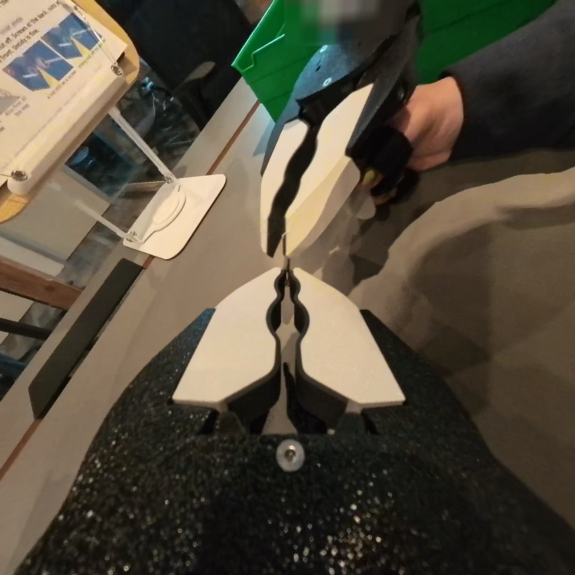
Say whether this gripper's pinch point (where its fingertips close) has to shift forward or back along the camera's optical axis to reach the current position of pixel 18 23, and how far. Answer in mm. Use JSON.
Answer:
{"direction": "forward", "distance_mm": 134}

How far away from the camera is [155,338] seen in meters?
0.295

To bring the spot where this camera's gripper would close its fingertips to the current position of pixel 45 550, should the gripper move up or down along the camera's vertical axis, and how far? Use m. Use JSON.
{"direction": "down", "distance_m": 0.054}

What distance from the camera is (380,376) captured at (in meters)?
0.070

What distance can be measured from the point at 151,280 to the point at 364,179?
341mm

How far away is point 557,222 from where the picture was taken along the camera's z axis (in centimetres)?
15.0

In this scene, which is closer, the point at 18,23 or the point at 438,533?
the point at 438,533

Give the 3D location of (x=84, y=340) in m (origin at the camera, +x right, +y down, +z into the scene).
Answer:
(-0.318, 0.084, 0.378)

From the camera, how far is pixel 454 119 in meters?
0.165

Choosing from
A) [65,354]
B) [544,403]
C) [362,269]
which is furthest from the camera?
[65,354]

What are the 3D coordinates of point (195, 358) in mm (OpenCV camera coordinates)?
(-28, 22, 75)

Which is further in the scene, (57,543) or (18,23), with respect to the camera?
(18,23)

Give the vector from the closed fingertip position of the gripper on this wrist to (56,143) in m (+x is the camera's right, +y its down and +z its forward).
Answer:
(-0.271, -0.160, 0.139)

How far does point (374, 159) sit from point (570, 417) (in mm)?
159

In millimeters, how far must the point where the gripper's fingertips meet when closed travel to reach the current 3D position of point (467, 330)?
115

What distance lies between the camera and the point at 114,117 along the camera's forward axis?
0.365 m

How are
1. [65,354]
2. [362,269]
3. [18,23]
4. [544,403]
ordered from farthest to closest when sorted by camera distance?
[65,354] > [18,23] > [362,269] > [544,403]

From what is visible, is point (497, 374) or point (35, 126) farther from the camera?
point (35, 126)

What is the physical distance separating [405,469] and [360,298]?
150 millimetres

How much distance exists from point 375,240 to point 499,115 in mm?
110

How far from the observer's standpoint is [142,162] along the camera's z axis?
10.678 ft

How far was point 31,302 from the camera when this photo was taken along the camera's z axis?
2864 mm

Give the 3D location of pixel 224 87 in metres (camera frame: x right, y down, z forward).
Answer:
(-0.265, -0.840, 1.014)

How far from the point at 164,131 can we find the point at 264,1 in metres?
2.636

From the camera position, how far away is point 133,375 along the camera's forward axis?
11.13 inches

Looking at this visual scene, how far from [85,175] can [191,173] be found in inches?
159.15

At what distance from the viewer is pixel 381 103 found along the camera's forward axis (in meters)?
0.111
